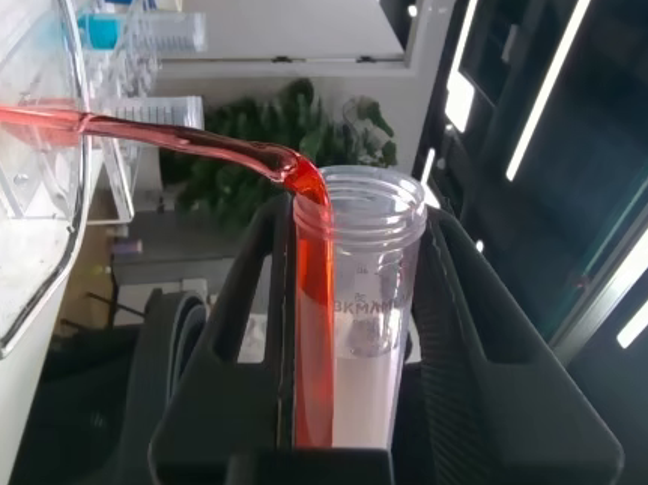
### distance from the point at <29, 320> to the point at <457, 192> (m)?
5.52

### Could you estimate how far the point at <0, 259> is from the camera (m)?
0.28

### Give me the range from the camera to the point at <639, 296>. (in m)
3.47

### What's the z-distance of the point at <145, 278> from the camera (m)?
3.26

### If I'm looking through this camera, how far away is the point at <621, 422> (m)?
3.68

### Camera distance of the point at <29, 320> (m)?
0.31

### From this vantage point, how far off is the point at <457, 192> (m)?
5.53

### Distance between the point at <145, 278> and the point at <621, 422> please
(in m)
3.64

